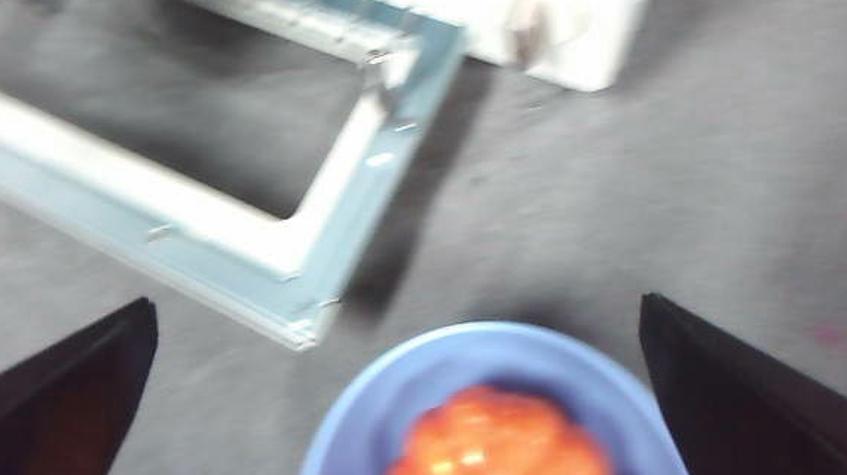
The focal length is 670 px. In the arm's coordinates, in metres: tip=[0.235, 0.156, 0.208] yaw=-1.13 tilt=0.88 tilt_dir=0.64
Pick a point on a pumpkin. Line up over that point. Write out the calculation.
Pumpkin: at (497, 465)
Spot straight below the gripper: (480, 409)
Gap right in the image ~ 0.005 m
Gap up in the image ~ -0.018 m
Image right, in the arm's axes = (cos(yaw), sin(yaw)) = (cos(-1.13), sin(-1.13)) = (0.427, -0.904)
Image up, in the arm's axes = (-sin(yaw), cos(yaw)) = (0.904, 0.427)
Move = gap right * image right + gap up * image up = 0.005 * (0.427, -0.904) + (-0.018) * (0.904, 0.427) = (-0.014, -0.012) m
New position = tip + move = (0.235, 0.156) + (-0.014, -0.012) = (0.221, 0.144) m
Distance to move = sqrt((-0.014)**2 + (-0.012)**2) = 0.018 m
Lined up before moving (within 0.02 m)? 0.018 < 0.02, so yes
